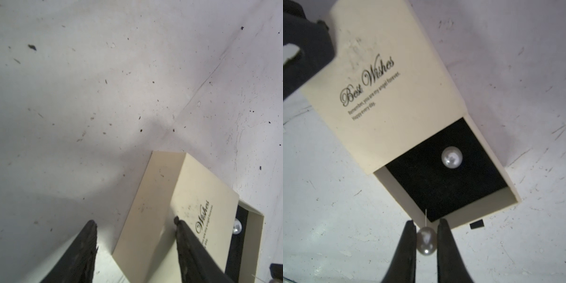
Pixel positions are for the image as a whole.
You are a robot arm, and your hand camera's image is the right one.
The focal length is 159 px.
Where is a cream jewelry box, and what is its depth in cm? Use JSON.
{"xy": [382, 81], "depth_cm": 8.7}
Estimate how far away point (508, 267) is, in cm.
17.1
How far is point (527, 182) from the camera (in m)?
0.132
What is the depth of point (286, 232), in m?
0.222
